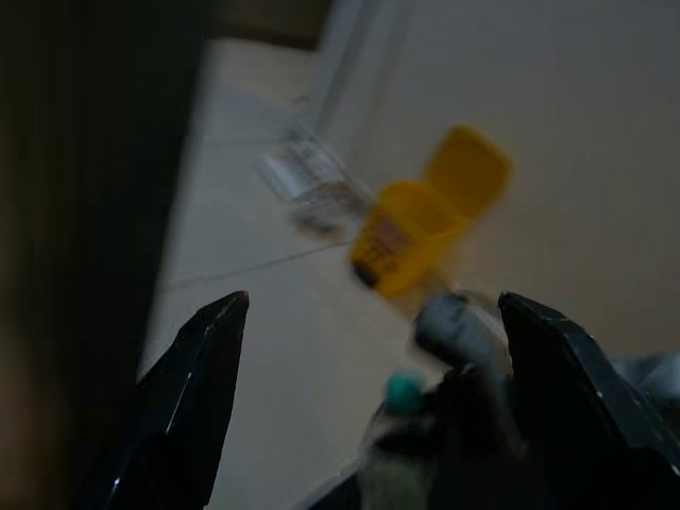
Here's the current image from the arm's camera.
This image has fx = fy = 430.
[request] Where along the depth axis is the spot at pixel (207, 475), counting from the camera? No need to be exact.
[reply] roughly 0.08 meters
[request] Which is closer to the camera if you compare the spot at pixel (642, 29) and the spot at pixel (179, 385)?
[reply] the spot at pixel (179, 385)
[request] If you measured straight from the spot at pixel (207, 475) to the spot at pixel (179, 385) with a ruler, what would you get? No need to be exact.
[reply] roughly 0.02 meters
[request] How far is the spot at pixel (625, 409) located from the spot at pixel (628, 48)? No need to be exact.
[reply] roughly 1.05 meters
